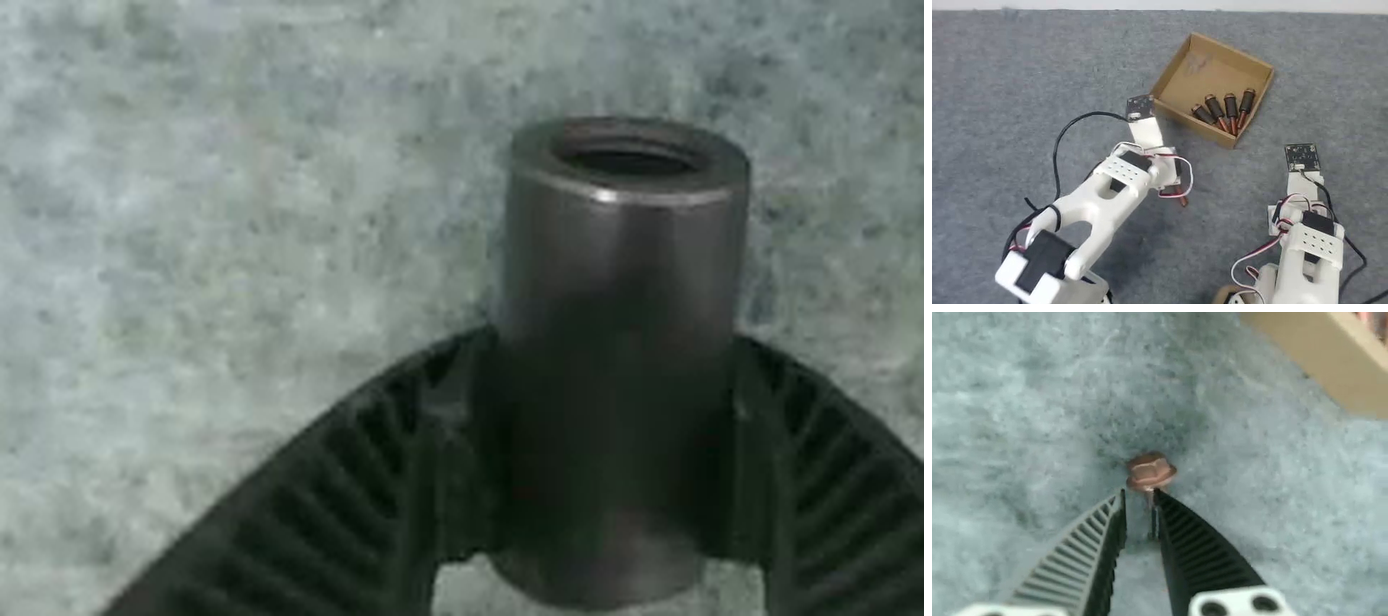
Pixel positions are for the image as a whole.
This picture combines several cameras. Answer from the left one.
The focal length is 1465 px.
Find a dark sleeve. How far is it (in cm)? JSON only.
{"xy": [623, 303], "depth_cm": 11.4}
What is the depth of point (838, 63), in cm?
13.3
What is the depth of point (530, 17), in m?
0.130
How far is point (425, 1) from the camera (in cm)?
12.9
